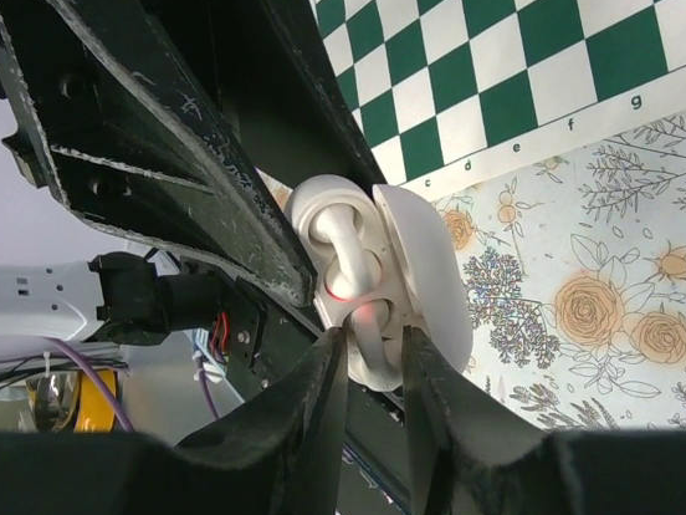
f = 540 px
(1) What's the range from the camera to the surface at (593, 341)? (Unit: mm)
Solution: 292 millimeters
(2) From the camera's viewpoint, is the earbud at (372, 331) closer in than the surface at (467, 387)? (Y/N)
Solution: N
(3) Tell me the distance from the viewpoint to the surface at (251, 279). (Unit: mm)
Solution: 149 millimeters
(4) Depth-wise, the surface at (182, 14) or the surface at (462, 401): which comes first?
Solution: the surface at (462, 401)
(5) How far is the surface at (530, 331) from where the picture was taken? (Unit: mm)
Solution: 324 millimeters
